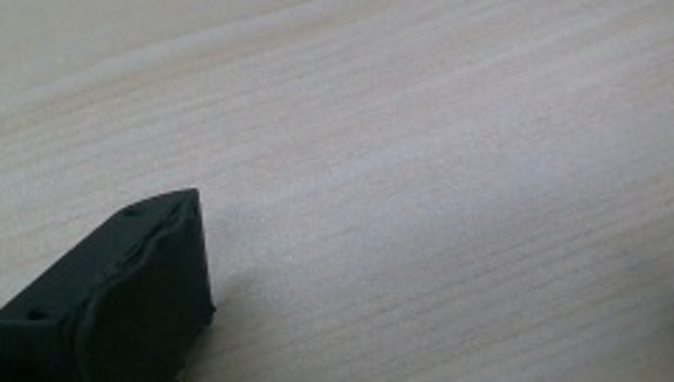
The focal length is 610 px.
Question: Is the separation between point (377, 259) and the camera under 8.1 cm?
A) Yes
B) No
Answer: B

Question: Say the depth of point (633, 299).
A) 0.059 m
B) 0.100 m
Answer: B

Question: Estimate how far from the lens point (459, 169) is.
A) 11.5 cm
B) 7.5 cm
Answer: A

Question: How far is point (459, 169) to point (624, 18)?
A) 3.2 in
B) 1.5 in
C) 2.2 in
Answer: C

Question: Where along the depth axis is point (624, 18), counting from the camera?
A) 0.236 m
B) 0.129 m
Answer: B

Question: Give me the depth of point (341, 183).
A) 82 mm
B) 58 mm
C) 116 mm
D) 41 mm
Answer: C

